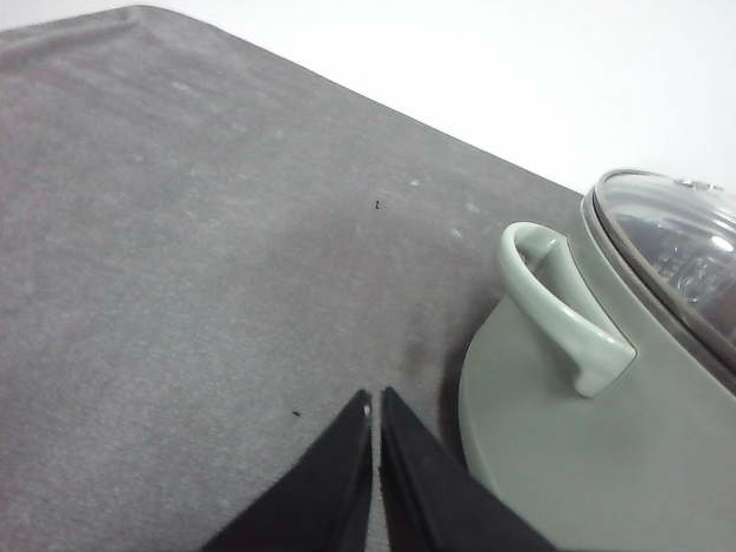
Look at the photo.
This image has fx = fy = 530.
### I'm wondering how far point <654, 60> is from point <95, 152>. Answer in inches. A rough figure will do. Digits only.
25

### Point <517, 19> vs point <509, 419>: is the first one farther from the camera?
yes

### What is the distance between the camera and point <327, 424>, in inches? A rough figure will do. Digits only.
10

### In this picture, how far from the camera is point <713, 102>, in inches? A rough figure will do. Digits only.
26

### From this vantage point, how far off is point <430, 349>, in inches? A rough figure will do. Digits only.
14

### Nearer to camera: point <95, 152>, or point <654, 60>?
point <95, 152>

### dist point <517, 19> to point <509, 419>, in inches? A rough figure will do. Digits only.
23

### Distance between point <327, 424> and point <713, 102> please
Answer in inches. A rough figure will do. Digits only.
27

